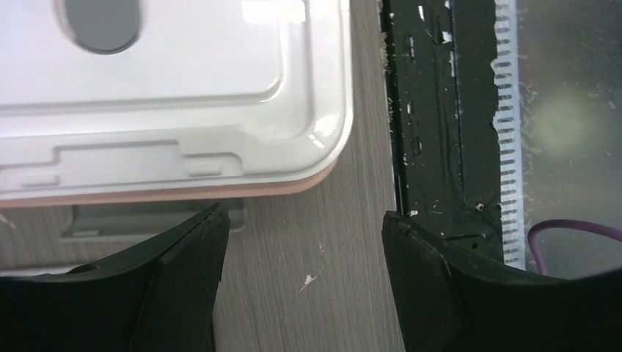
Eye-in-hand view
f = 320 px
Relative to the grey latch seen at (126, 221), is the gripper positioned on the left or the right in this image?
right
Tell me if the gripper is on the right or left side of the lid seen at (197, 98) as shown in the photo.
right
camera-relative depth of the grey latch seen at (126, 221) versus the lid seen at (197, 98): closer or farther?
farther
